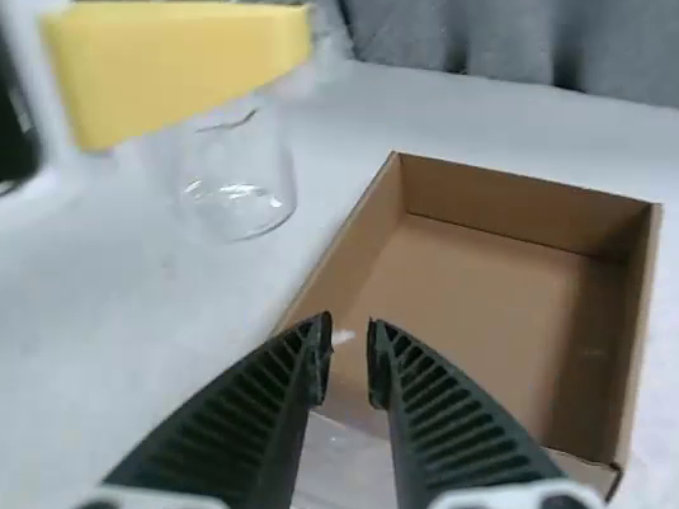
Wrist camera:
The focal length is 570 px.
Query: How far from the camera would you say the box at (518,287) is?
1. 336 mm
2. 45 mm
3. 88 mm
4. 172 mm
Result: 1.
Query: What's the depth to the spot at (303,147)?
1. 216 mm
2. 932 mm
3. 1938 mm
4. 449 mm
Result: 4.
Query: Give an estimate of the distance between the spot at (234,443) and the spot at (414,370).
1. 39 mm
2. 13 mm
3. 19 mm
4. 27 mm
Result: 1.
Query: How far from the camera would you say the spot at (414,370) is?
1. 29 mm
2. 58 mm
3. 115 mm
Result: 3.
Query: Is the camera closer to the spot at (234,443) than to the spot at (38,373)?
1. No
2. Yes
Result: 2.
